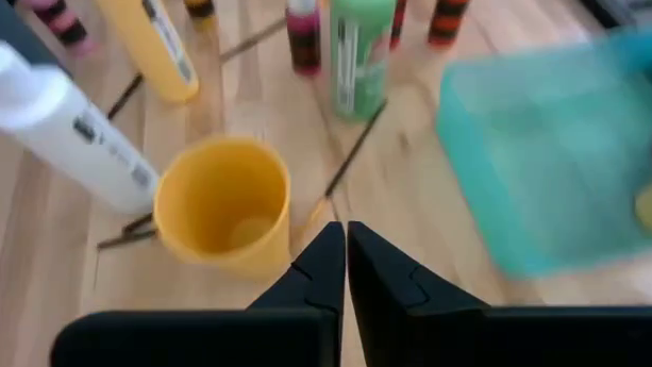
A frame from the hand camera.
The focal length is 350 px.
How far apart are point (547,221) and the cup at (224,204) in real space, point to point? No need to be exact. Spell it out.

Twenty-seven centimetres.

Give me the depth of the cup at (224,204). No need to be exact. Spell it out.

Twenty-seven centimetres.

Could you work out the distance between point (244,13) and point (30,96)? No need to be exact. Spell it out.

Thirty centimetres.

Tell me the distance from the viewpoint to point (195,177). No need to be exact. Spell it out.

Twenty-three centimetres.

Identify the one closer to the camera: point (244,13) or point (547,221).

Point (547,221).

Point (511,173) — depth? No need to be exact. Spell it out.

Thirty-two centimetres.

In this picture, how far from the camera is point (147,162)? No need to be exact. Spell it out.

Thirty-one centimetres.

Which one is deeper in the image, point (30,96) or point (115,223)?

Point (115,223).

